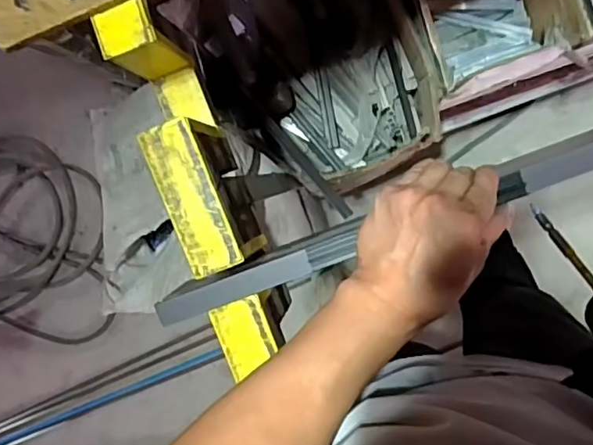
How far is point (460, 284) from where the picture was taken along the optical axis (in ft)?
1.231

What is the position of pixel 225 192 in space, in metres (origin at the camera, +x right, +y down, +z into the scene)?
(-0.060, -0.025, 0.483)

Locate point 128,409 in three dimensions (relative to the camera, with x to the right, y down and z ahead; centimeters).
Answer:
(-45.2, 50.5, 152.5)

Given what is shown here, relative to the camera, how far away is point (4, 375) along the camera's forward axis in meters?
1.450

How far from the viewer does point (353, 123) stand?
97.8 cm

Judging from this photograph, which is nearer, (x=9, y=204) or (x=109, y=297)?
(x=109, y=297)

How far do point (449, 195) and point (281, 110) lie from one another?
585 mm

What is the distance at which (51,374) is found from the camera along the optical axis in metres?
1.441

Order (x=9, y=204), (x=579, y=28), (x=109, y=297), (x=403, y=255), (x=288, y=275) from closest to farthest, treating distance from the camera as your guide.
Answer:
(x=403, y=255) → (x=288, y=275) → (x=579, y=28) → (x=109, y=297) → (x=9, y=204)

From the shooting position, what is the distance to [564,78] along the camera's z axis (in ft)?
3.704

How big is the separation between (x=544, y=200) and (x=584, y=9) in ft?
2.043

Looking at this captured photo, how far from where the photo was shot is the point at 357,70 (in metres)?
0.974

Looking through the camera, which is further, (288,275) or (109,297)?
(109,297)

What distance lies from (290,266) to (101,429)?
4.273 feet

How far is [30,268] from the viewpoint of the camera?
1430 millimetres

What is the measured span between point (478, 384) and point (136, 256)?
91.7 centimetres

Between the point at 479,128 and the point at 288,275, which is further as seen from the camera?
the point at 479,128

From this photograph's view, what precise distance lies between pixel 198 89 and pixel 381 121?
0.510m

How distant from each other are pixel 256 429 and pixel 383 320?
10.7cm

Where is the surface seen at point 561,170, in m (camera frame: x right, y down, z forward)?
(0.205, -0.040, 0.426)

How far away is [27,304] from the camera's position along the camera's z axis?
4.703 ft

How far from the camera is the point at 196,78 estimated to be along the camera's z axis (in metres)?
0.542

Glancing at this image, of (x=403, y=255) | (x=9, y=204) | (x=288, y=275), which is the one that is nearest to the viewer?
(x=403, y=255)
